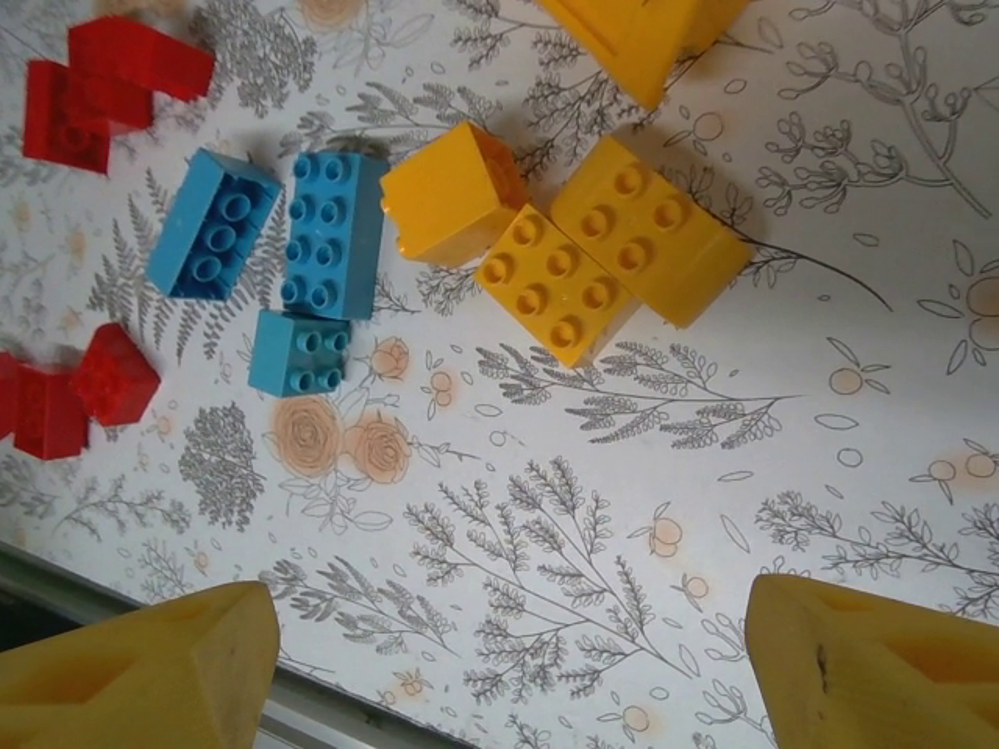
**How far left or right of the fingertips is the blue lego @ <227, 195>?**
0.117 m left.

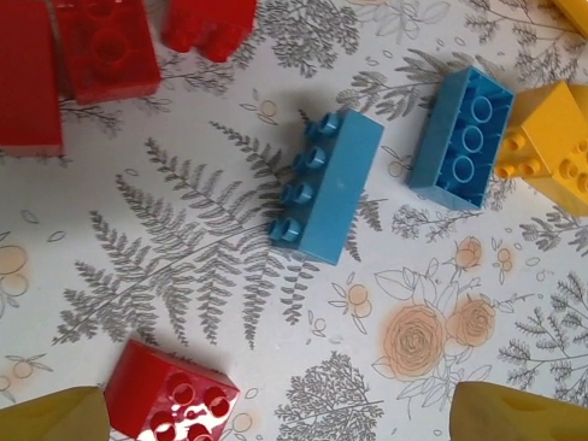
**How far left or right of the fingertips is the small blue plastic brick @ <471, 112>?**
0.096 m right.

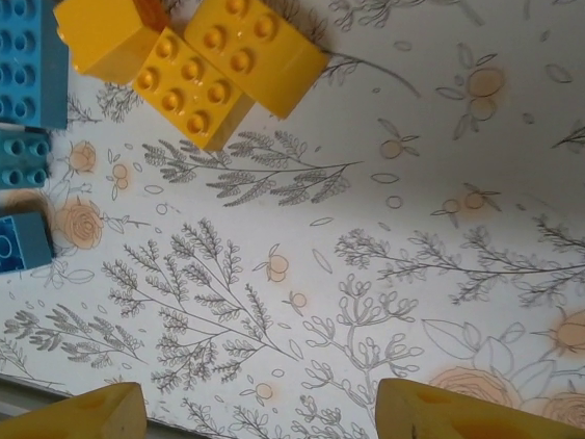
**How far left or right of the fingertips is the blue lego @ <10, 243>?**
0.138 m left.

